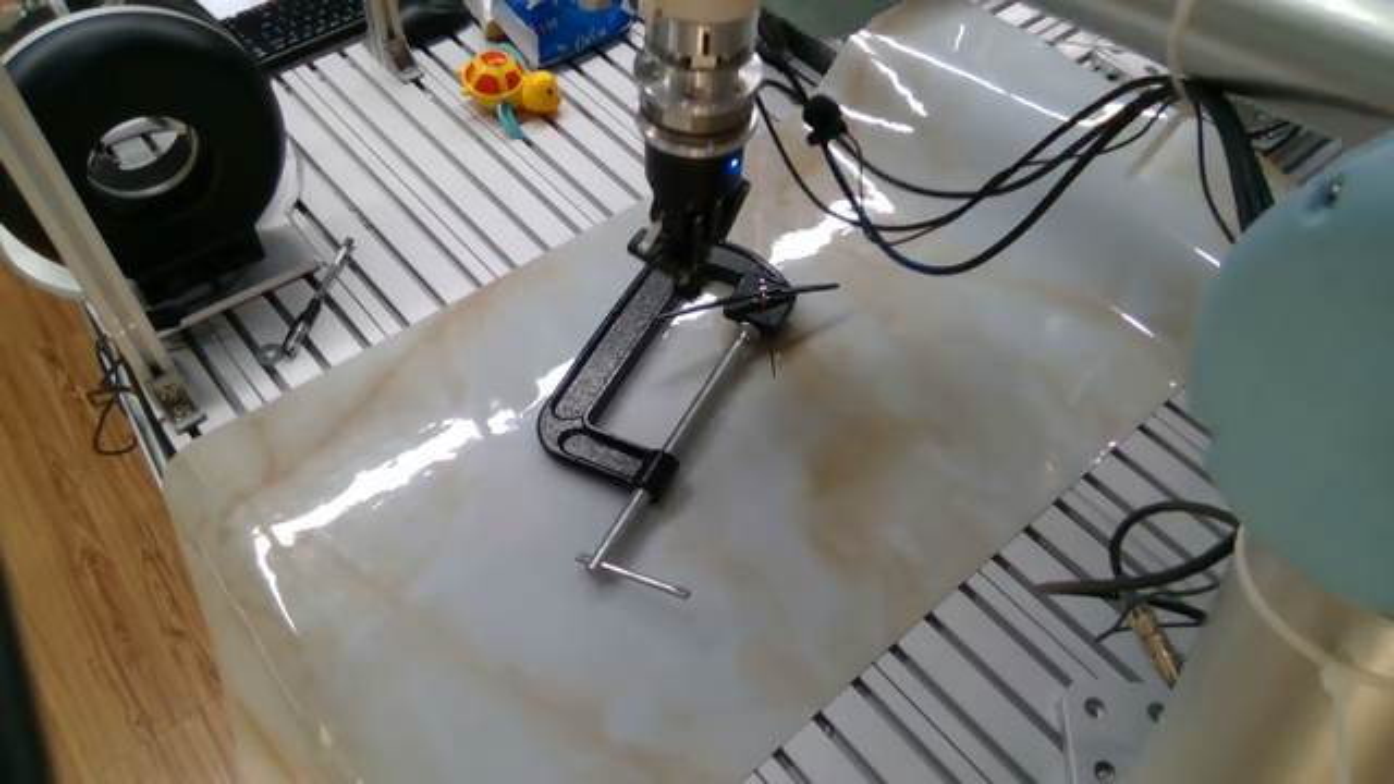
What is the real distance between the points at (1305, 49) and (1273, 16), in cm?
1.9
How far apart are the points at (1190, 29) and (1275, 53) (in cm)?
3.9
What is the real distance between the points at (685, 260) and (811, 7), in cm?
31.4
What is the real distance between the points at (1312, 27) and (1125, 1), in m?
0.086
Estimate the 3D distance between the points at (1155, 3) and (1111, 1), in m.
0.024
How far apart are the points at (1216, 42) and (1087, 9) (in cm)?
7.0
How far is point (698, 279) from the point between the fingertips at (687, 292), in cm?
2.3
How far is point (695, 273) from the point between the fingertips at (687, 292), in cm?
3.4
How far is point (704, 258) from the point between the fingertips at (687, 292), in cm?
4.5
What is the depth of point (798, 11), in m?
0.511
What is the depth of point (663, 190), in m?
0.734
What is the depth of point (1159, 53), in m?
0.440
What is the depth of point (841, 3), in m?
0.514
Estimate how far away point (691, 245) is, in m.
0.783
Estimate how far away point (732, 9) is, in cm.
62.7
